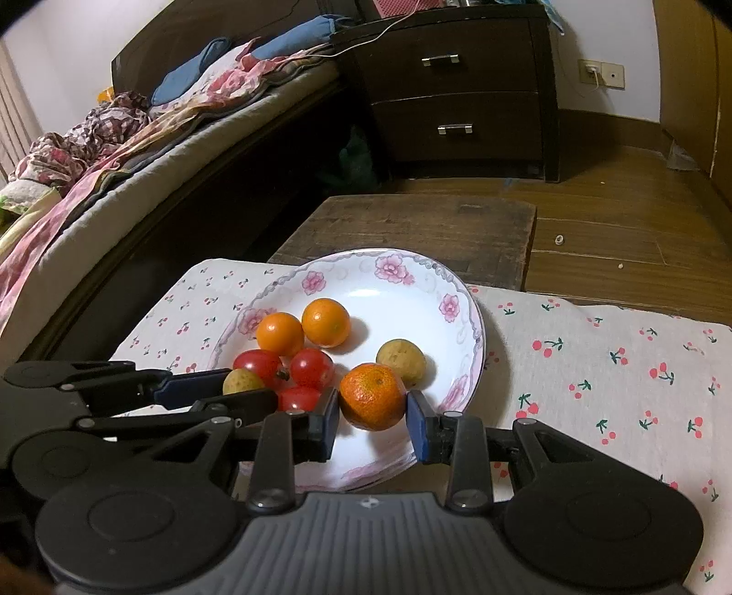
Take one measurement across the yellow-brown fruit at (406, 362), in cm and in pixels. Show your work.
Physical size ≈ 3.0 cm
Edges: (384, 343), (424, 378)
Apparent size = √((424 − 384)² + (378 − 343)²) = 53 px
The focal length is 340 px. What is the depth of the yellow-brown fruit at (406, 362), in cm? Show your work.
Distance = focal length × physical size / apparent size = 340 × 3.0 / 53 = 19.2 cm
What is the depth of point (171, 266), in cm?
44.6
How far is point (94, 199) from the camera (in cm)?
32.8
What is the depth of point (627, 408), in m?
0.149
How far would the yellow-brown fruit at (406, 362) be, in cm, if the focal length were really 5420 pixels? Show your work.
Distance = focal length × physical size / apparent size = 5420 × 3.0 / 53 = 306.8 cm
